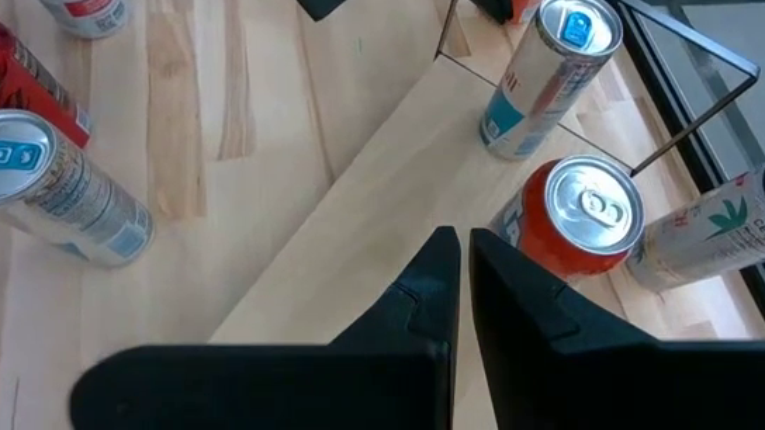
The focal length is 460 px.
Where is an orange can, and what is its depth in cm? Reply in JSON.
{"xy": [580, 211], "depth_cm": 23.2}
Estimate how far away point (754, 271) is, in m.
0.41
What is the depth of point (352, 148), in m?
0.41
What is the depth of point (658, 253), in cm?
36.1
